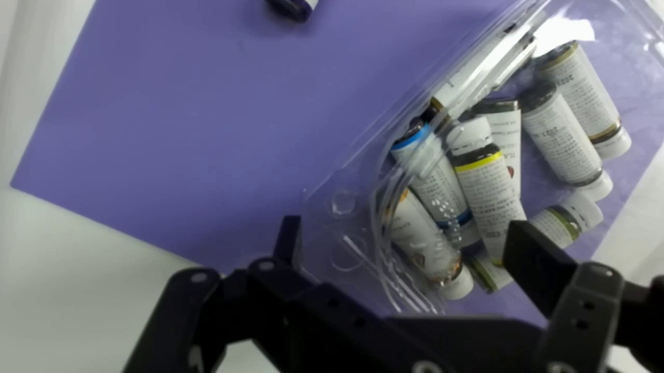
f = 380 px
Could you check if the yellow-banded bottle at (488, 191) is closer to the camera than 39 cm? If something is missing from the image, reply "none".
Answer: yes
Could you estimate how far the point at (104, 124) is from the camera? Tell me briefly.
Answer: It's roughly 18.0 cm from the lens.
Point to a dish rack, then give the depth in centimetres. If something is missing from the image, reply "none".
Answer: none
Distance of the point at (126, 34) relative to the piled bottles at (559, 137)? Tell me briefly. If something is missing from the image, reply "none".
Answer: That's roughly 22.5 cm.
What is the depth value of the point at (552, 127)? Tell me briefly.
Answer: 20.6 cm.
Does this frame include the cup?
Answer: no
